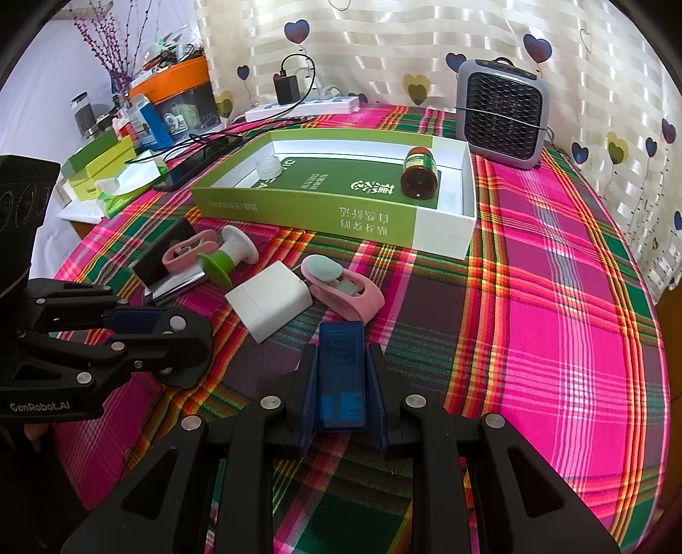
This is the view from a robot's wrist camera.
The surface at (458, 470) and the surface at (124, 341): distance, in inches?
5.5 inches

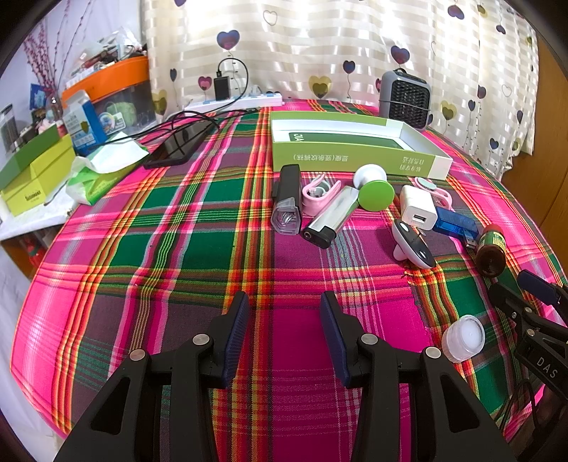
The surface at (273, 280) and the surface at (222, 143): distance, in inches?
9.7 inches

